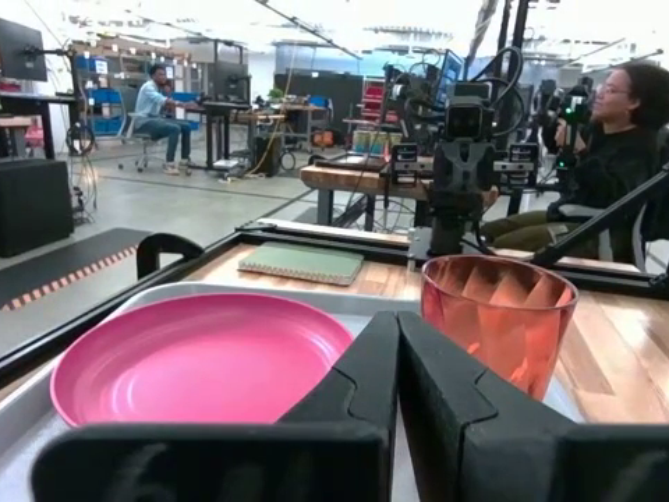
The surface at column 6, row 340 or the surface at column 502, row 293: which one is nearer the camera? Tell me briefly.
The surface at column 502, row 293, it seems.
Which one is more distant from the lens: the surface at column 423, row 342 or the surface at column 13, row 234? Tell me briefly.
The farther one is the surface at column 13, row 234.
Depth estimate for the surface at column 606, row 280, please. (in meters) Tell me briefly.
Close to 0.709m.
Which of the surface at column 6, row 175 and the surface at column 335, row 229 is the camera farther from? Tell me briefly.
The surface at column 6, row 175, by depth.
